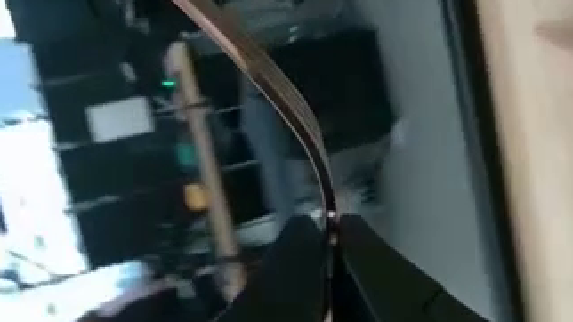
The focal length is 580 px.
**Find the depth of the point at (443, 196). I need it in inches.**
92.2 in

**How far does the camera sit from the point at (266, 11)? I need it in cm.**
309.3 cm

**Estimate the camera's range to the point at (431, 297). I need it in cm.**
7.2 cm

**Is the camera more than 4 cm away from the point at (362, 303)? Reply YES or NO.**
YES

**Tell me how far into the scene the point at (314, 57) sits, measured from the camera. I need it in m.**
2.498 m

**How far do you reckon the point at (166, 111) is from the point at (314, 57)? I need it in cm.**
81.6 cm

